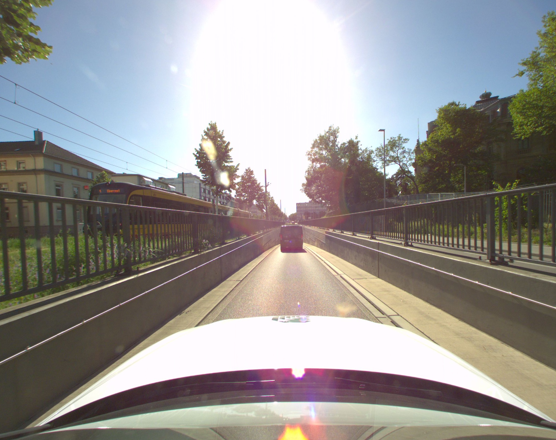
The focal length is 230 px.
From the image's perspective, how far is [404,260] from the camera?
5325 millimetres

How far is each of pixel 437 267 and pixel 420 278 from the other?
0.67m

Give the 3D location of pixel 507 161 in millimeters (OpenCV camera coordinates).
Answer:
(37950, -9533, 36913)

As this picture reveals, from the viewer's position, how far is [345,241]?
438 inches

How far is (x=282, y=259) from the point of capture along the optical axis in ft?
41.5

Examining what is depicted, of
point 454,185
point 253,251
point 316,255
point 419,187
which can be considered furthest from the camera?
point 419,187

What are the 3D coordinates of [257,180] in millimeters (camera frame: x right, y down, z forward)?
(-1971, -3710, 22147)

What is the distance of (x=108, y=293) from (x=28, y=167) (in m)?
49.8

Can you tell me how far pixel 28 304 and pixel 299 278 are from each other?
5.93 metres

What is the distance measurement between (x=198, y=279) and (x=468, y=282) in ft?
17.0

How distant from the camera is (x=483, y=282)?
3.09 meters

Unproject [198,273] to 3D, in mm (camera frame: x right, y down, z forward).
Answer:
(-1870, 1247, 5470)

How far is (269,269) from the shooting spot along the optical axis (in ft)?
30.6

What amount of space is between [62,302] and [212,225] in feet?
16.5

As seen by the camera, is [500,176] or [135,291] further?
[500,176]

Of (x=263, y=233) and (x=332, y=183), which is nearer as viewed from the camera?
(x=263, y=233)

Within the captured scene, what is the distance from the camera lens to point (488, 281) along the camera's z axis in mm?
3010

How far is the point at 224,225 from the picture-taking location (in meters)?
8.42

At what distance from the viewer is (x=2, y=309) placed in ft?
6.99

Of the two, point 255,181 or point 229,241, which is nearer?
point 229,241

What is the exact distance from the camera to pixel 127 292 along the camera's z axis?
3140 mm

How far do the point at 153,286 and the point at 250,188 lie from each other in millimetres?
19396

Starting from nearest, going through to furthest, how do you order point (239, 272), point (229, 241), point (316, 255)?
point (239, 272), point (229, 241), point (316, 255)
